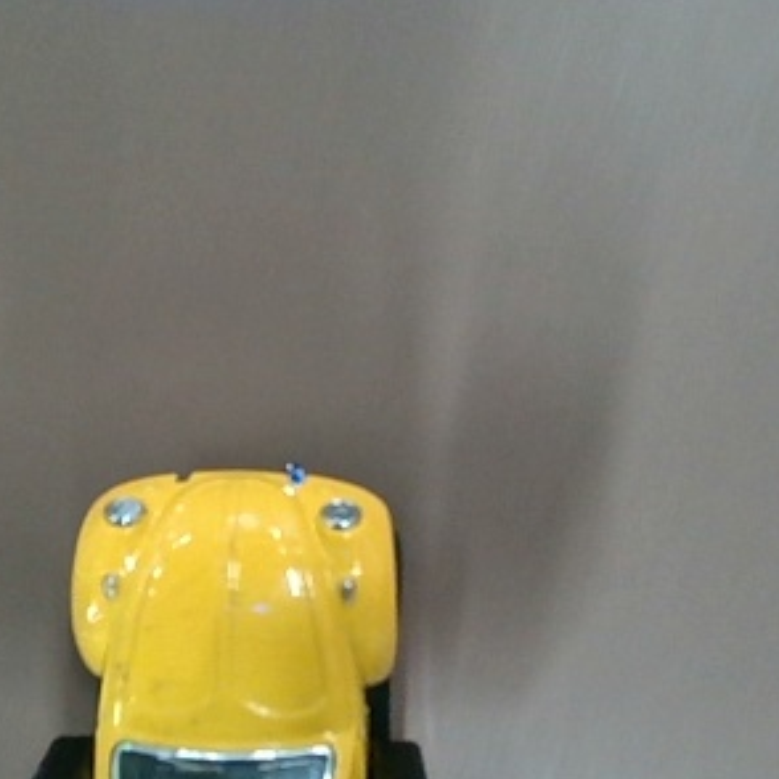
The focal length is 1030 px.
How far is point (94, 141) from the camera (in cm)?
15.0
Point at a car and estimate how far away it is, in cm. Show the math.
Location: (229, 769)
Edge pixels: (96, 761), (366, 761)
Span in pixels = 366 - 96 = 270 px
Actual span ≈ 3.5 cm
Distance = focal length * actual span / span in pixels = 1030 * 3.5 / 270 = 13.4 cm
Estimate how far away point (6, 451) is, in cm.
15.7
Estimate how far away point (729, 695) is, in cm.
15.5
